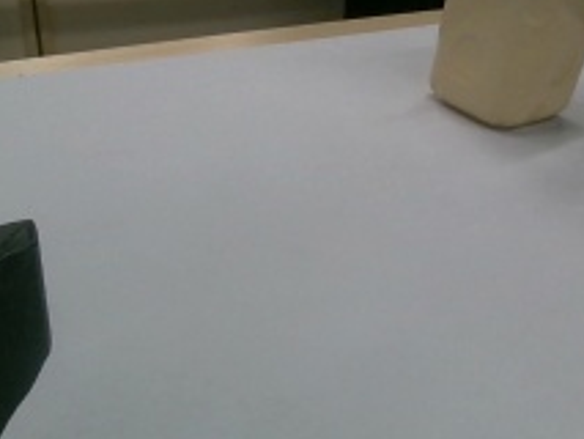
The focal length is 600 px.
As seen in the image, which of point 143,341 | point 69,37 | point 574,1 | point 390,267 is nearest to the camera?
point 143,341

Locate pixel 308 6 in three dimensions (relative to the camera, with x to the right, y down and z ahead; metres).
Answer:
(0.049, -0.663, 1.842)

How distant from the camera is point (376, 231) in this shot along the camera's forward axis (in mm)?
293

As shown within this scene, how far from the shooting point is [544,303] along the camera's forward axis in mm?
261

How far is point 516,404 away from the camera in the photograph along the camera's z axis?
8.39 inches

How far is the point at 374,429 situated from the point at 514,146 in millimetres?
252

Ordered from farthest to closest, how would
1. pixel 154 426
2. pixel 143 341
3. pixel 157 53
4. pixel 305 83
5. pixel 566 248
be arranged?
pixel 157 53 > pixel 305 83 > pixel 566 248 > pixel 143 341 > pixel 154 426

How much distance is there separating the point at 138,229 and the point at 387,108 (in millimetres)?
218

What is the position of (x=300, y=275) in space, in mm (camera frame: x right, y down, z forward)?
(3, 24, 260)

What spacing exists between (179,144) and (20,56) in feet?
4.159

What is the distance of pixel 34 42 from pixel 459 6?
50.97 inches

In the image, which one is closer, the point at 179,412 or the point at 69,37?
the point at 179,412

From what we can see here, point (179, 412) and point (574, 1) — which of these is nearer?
point (179, 412)

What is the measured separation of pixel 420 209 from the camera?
0.315 metres

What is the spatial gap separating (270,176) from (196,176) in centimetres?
4.0

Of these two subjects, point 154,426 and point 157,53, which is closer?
point 154,426

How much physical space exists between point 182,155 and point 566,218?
0.212 meters

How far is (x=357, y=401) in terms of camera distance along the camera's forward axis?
0.207 meters

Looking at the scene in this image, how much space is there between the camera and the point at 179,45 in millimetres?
565

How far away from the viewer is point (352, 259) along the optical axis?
273mm

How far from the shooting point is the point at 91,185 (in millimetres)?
304

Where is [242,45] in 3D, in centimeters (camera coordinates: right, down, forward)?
(-4.9, -17.0, 57.4)

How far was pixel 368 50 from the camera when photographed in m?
0.528
